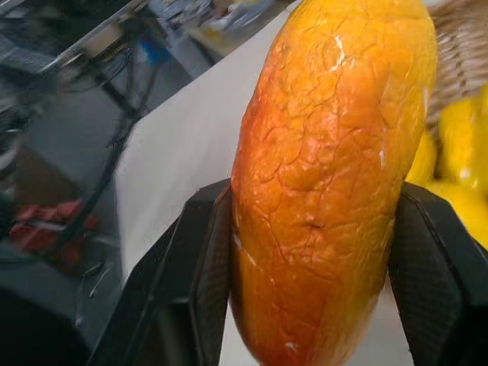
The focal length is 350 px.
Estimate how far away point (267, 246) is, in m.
0.071
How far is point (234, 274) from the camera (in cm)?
7.8
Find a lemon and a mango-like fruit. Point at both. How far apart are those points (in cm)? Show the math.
Lemon: pixel (482, 219), depth ≈ 16.8 cm
Mango-like fruit: pixel (333, 121), depth ≈ 6.8 cm
Gap in the image plane ≈ 9.4 cm
Depth gap = 16.8 - 6.8 = 10.0 cm
Straight-line distance = √(gap in the image plane² + depth gap²) = √(9.4² + 10.0²) = 13.7 cm
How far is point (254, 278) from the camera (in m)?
0.074
